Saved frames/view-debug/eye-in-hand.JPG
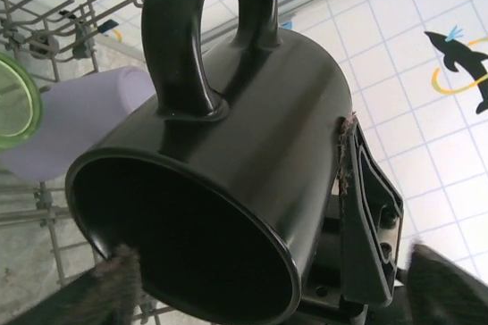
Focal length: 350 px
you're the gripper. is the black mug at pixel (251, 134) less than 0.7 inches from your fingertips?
no

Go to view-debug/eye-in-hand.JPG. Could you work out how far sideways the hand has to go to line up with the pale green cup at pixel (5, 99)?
6.9 inches to the left

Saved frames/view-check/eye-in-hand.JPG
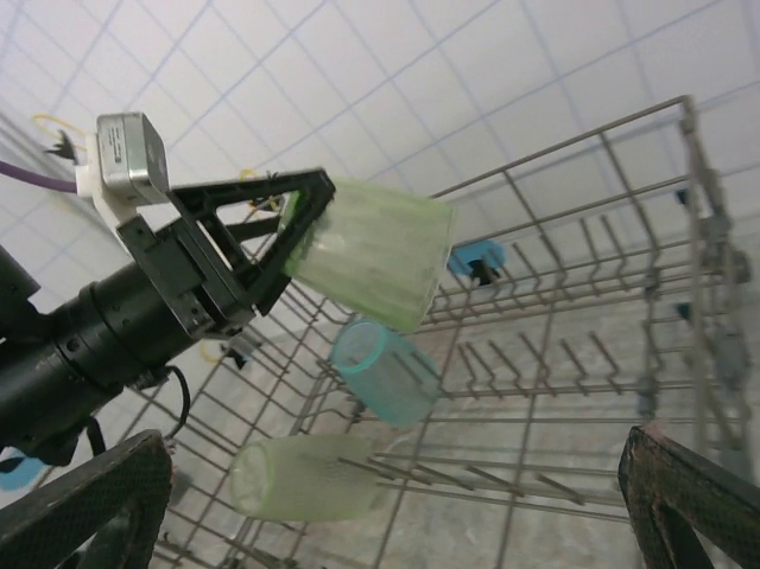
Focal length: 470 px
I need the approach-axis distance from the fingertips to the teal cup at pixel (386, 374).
10.2 inches

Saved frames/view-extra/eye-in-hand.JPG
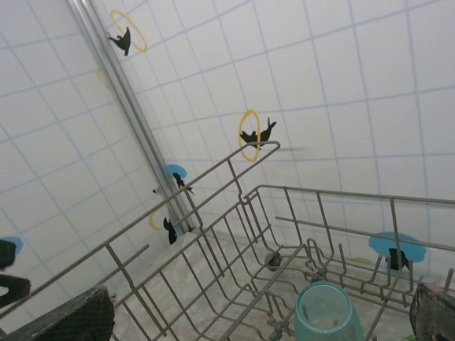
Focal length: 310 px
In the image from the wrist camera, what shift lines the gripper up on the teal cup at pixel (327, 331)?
2.5 inches to the right; 6.6 inches down

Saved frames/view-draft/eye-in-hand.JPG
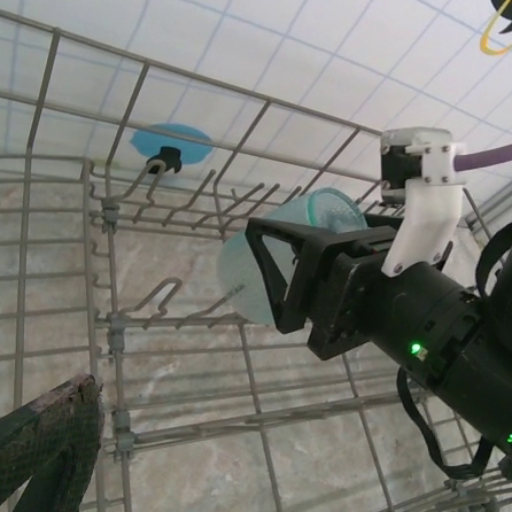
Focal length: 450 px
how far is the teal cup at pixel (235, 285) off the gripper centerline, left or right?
2.3 inches to the left

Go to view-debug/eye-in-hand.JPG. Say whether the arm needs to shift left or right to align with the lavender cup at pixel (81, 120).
left

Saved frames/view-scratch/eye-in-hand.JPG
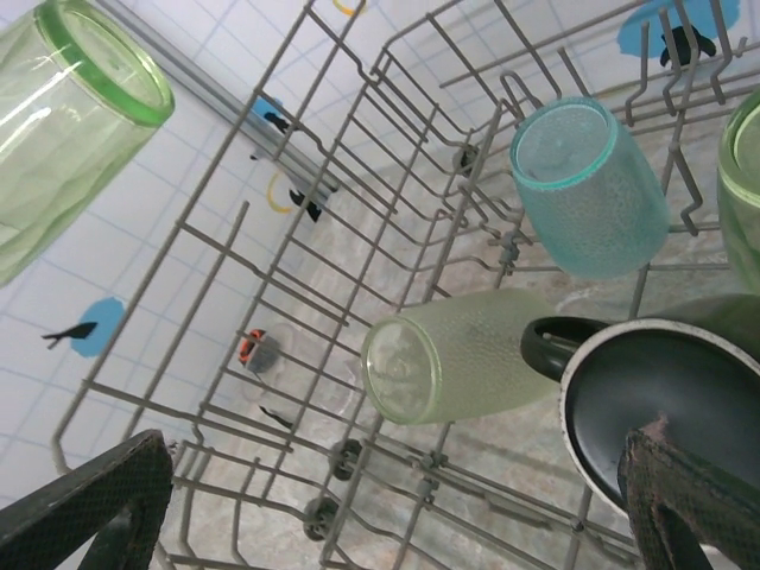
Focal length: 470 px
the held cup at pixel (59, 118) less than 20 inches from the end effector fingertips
yes

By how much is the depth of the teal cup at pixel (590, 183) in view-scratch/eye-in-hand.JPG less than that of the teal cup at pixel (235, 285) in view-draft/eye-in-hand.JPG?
4.2 inches

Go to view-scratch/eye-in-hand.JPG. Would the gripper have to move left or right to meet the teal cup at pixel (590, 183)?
right

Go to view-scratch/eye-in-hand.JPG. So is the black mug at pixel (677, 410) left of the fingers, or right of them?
right

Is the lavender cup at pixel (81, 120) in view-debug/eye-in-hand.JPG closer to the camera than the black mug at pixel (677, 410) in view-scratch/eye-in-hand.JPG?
no

